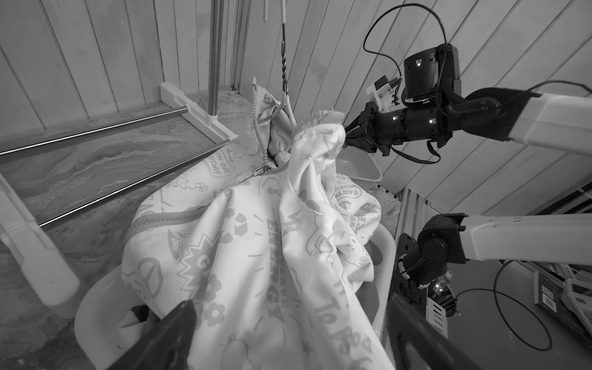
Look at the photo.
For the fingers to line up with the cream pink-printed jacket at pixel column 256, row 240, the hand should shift 2.6 centimetres to the left.
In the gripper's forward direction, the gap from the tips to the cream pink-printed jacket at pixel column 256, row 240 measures 6.1 centimetres.
